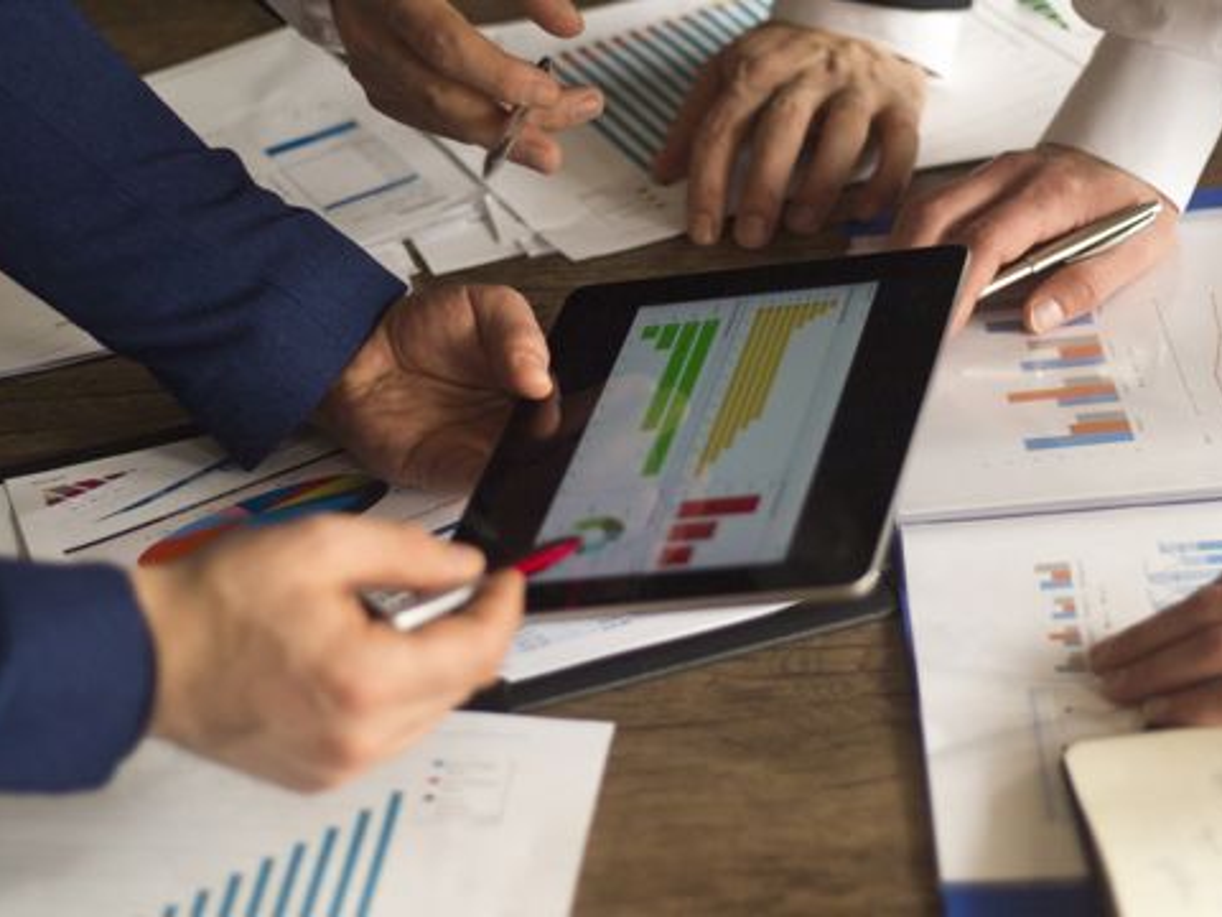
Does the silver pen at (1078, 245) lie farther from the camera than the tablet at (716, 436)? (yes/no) yes
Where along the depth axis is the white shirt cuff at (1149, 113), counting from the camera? 129.9 cm.
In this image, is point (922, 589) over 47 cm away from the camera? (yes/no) yes
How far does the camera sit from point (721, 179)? It's 135.7 cm away.
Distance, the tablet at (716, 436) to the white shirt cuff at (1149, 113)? roughly 31.5 cm
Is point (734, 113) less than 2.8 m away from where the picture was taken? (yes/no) yes
